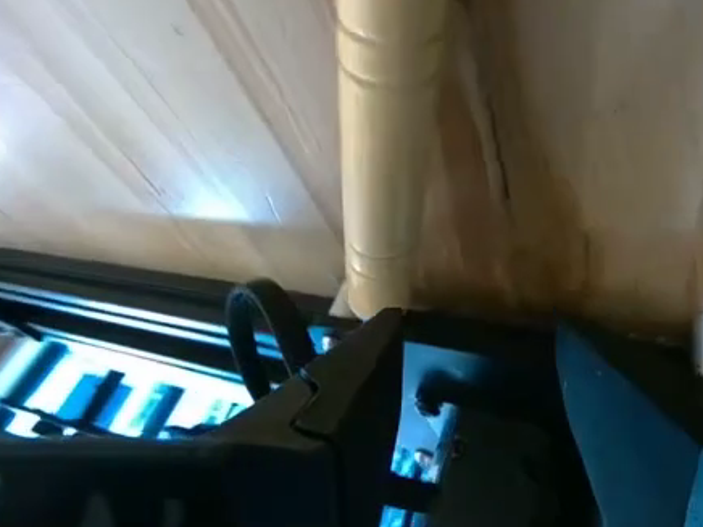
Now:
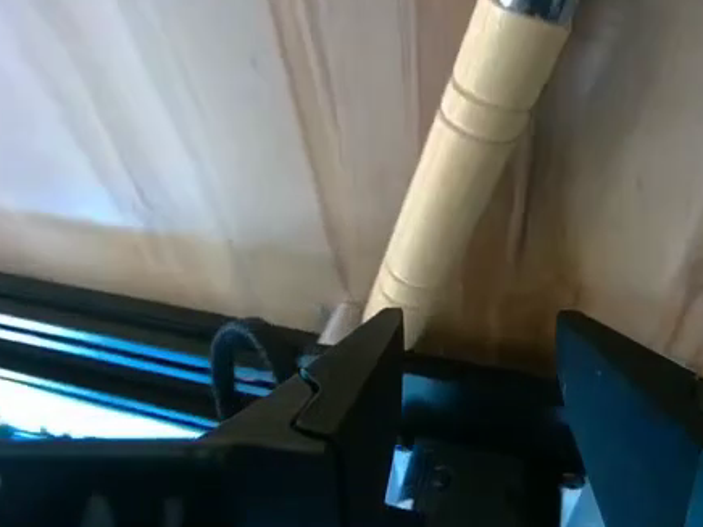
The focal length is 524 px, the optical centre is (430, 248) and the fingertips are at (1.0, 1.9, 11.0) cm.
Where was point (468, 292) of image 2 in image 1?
[465, 249]
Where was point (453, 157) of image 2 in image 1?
[364, 112]
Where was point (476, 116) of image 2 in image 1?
[369, 58]
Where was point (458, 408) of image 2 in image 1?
[477, 371]
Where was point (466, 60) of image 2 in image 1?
out of view
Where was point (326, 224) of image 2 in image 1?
[311, 195]
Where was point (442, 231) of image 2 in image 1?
[386, 198]
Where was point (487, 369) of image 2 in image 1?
[504, 329]
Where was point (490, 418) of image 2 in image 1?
[513, 380]
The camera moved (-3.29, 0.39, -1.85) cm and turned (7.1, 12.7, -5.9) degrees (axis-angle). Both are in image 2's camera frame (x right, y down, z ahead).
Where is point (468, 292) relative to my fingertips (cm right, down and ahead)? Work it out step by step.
Match in image 1: (465, 249)
Lens distortion: small
With the camera's turn undone = (465, 249) rotated by (-7.1, -12.7, 5.9) degrees = (344, 312)
Shift in x = 344 - 468 = -124 px
Pixels from centre = 344 - 430 = -86 px
Depth = (focal length * move right - pixels from centre * move ahead) / shift = (524 * (-3.29) - (-86) * (-1.85)) / (-124) = (-1723.96 - 159.1) / (-124) = -1883.06 / (-124) = 15.2 cm
Right of the camera = (x - centre x) * depth / focal length = (468 - 430) * 15.2 / 524 = 1.1 cm
Down from the camera = (y - centre y) * depth / focal length = (292 - 248) * 15.2 / 524 = 1.3 cm
Offset = (right, down, depth) - fingertips = (1.1, 1.3, 15.2) - (1.0, 1.9, 11.0) = (0.1, -0.6, 4.2) cm
Between the fingers? no
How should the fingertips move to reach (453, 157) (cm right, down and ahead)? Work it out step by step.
Match in image 1: (364, 112)
Lens distortion: small
With the camera's turn undone = (364, 112) rotated by (-7.1, -12.7, 5.9) degrees = (256, 162)
Shift in x = 256 - 453 = -197 px
Pixels from centre = 256 - 430 = -174 px
Depth = (focal length * move right - pixels from centre * move ahead) / shift = (524 * (-3.29) - (-174) * (-1.85)) / (-197) = (-1723.96 - 321.9) / (-197) = -2045.86 / (-197) = 10.4 cm
Right of the camera = (x - centre x) * depth / focal length = (453 - 430) * 10.4 / 524 = 0.5 cm
Down from the camera = (y - centre y) * depth / focal length = (157 - 248) * 10.4 / 524 = -1.8 cm
Offset = (right, down, depth) - fingertips = (0.5, -1.8, 10.4) - (1.0, 1.9, 11.0) = (-0.5, -3.7, -0.6) cm
Between the fingers? no
